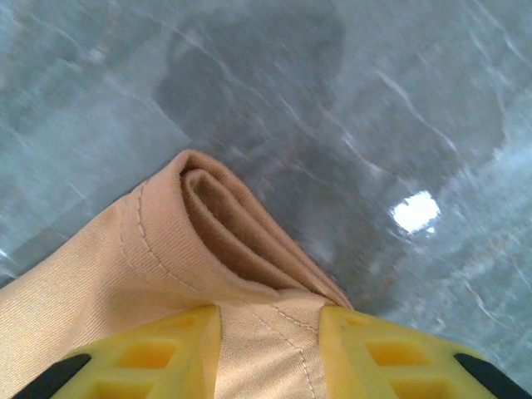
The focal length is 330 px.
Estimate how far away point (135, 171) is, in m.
0.078
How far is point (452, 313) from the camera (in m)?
0.094
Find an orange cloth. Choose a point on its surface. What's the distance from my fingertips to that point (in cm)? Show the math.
Where the fingertips would meet: at (270, 319), depth ≈ 9.3 cm
Orange cloth: at (189, 240), depth ≈ 7.5 cm
Ahead = object depth − fingertip depth = 7.5 − 9.3 = -1.8 cm
Right of the fingertips ≈ -1.9 cm
Down from the fingertips ≈ -2.5 cm
Total distance = √(ahead² + right² + down²) = √((-1.8)² + (-1.9)² + (-2.5)²) = 3.6 cm
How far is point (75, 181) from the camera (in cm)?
7.9
